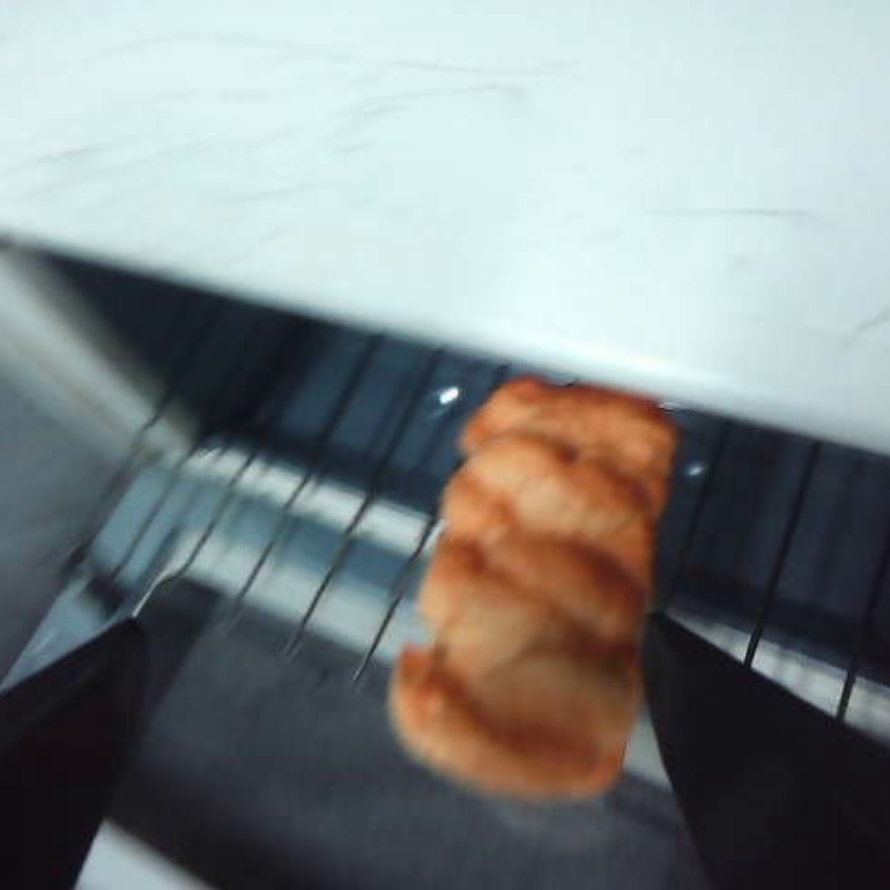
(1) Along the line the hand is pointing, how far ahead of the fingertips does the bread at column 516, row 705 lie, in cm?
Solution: around 4.5 centimetres
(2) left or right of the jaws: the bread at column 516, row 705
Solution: right
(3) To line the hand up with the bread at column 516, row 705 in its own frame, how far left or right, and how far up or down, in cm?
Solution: right: 2.6 centimetres, down: 4.7 centimetres
